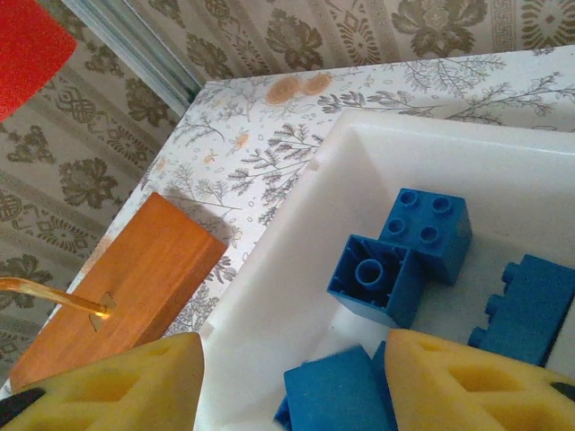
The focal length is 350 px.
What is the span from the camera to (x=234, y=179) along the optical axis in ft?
1.057

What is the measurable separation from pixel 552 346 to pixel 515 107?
6.13 inches

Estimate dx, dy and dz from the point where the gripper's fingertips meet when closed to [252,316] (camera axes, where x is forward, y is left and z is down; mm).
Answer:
(63, 18, 9)

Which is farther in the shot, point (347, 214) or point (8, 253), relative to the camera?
point (8, 253)

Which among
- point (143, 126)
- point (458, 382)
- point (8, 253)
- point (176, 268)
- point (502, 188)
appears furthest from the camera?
point (143, 126)

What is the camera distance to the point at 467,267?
0.181 m

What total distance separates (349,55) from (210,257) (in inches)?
8.96

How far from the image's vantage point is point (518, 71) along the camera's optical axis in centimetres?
22.9

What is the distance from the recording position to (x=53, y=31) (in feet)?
0.534

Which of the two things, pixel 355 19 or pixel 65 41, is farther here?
pixel 355 19

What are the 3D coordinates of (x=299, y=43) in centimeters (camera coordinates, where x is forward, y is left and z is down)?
(35.0, -1.0, -17.2)

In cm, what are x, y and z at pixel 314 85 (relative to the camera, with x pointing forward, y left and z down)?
(33.4, -2.3, -12.4)

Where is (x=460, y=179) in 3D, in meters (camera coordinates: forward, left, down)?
(0.152, -0.074, -0.016)

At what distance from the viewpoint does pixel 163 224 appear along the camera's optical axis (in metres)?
0.312

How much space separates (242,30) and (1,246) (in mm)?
358

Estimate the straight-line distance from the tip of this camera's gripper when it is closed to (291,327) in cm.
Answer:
8.4

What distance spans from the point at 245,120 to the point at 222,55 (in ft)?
0.391

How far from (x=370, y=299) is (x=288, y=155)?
165 millimetres

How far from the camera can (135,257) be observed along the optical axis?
30.9 centimetres

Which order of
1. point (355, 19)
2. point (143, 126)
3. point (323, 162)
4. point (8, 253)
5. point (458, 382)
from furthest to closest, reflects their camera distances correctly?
point (143, 126) > point (8, 253) > point (355, 19) > point (323, 162) > point (458, 382)

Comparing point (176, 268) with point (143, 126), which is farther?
point (143, 126)

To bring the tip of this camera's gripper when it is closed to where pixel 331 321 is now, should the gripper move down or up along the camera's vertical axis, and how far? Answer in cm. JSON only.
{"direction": "down", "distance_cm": 2.4}

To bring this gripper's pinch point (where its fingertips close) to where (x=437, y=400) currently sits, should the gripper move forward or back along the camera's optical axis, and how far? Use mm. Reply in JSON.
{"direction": "back", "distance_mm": 29}

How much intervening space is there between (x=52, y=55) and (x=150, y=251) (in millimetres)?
177

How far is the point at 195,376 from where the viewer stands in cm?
8.7

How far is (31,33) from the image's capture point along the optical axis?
0.154 m

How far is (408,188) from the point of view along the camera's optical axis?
0.176 meters
